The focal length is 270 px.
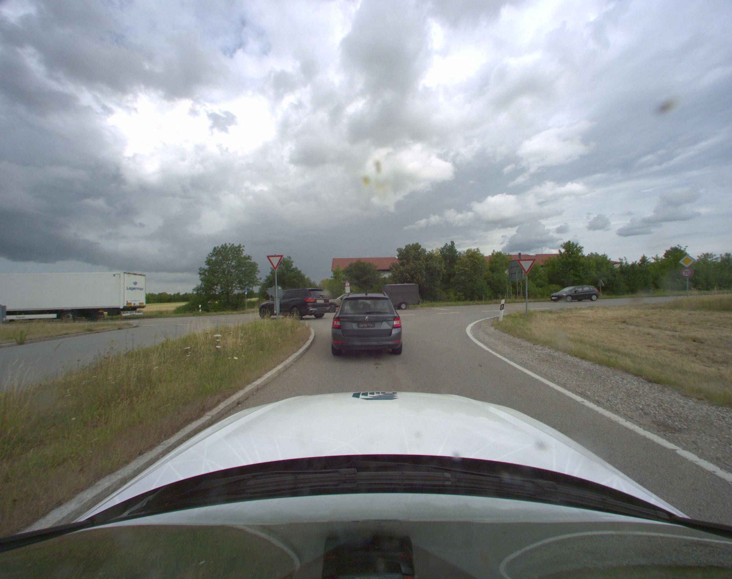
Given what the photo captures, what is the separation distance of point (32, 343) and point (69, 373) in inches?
321

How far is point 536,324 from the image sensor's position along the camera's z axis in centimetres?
1119

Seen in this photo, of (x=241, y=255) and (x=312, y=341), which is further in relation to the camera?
(x=241, y=255)

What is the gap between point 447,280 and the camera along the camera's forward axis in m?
44.8

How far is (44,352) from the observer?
8.21 meters

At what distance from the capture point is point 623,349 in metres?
6.36

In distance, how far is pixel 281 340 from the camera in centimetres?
751

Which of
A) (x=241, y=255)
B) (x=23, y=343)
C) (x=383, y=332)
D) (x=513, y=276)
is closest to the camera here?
(x=383, y=332)

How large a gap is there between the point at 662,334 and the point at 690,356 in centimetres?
356

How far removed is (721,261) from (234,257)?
245 feet

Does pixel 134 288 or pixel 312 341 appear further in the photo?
pixel 134 288

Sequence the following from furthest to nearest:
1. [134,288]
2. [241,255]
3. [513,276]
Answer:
[241,255]
[513,276]
[134,288]

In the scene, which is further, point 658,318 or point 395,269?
point 395,269

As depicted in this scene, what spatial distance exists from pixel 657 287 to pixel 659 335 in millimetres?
46213

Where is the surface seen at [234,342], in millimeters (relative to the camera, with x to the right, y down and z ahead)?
(-3475, 1366, 6952)

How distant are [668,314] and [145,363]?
19069mm

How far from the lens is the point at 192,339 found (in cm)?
768

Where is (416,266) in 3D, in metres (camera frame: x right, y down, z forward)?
(6.00, -2.76, 36.13)

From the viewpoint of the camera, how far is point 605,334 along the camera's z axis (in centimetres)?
851

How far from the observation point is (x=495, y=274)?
3894cm

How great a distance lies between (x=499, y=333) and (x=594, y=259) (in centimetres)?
4566

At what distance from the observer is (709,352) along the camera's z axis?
594cm

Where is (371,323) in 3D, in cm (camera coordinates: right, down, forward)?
(1, 74, 581)
